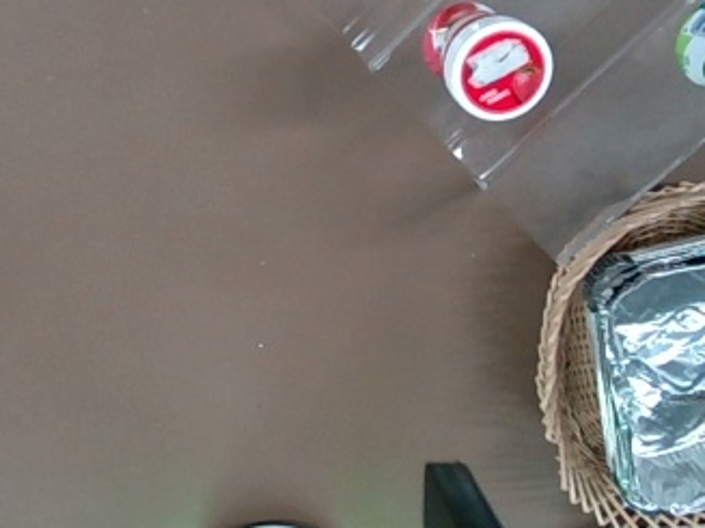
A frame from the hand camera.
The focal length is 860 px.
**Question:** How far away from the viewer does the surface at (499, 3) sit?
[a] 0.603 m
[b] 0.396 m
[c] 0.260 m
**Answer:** [a] 0.603 m

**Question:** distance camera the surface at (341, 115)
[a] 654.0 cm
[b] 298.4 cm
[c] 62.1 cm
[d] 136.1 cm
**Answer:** [c] 62.1 cm

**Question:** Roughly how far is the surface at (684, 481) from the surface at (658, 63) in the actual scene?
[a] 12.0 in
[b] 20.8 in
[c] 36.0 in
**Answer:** [a] 12.0 in

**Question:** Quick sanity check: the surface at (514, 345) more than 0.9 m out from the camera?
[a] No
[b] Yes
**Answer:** [a] No

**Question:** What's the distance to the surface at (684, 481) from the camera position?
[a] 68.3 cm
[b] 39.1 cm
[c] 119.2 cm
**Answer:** [a] 68.3 cm

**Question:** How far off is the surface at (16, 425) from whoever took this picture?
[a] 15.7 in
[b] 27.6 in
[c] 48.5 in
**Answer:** [b] 27.6 in

